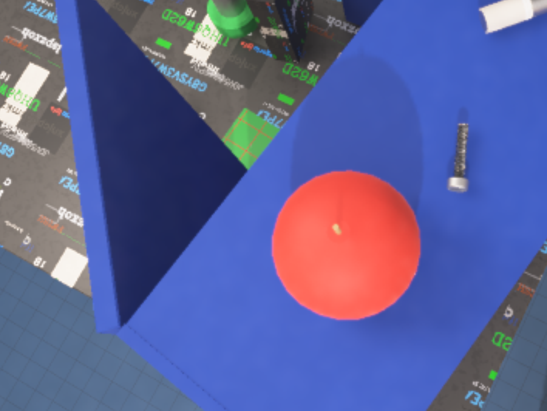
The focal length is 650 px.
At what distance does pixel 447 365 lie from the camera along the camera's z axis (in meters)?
0.326

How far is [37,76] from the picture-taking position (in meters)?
1.024

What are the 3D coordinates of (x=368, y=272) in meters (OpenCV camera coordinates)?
(0.042, 0.030, 0.284)

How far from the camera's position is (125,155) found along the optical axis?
0.441 m

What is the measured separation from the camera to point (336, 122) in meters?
0.369

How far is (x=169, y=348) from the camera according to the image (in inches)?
14.15

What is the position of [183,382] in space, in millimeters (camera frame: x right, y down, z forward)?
(-47, 94, 353)

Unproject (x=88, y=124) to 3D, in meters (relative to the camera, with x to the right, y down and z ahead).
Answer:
(-0.109, -0.048, 0.402)

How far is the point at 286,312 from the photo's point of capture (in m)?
0.350

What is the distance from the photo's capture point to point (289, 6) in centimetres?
84.1

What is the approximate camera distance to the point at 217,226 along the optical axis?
0.370m

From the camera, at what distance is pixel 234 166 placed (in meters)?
0.770
